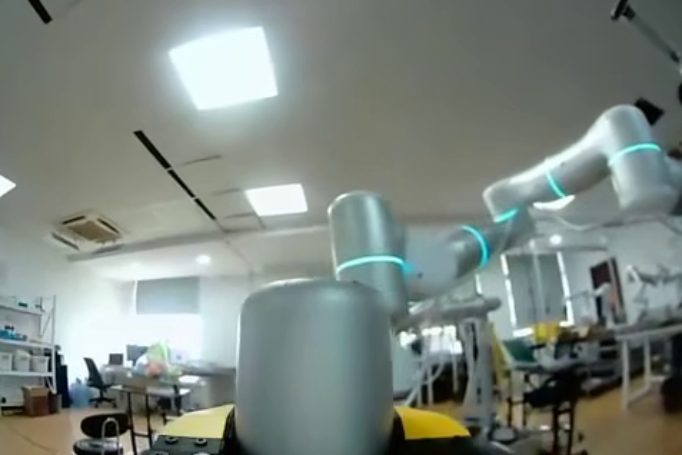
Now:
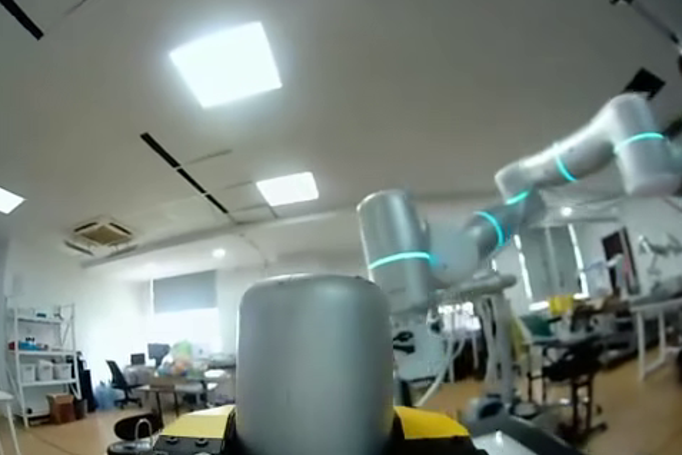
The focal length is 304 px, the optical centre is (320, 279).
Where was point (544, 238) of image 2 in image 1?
[531, 265]
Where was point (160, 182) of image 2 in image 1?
[151, 182]
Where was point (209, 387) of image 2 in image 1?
[181, 392]
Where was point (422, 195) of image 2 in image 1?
[409, 215]
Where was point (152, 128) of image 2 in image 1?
[146, 126]
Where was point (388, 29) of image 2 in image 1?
[388, 43]
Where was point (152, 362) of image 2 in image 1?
[129, 363]
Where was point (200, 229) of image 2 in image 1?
[187, 234]
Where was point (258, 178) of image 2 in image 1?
[247, 186]
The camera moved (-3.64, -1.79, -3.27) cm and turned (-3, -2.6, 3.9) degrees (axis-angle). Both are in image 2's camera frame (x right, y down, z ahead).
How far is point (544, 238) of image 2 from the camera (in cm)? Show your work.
Match in image 1: (531, 265)
Lens distortion: too large to triangulate
Estimated depth ≈ 381.3 cm
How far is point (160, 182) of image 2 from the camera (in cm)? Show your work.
Match in image 1: (151, 182)
Lens distortion: too large to triangulate
Estimated depth ≈ 265.7 cm
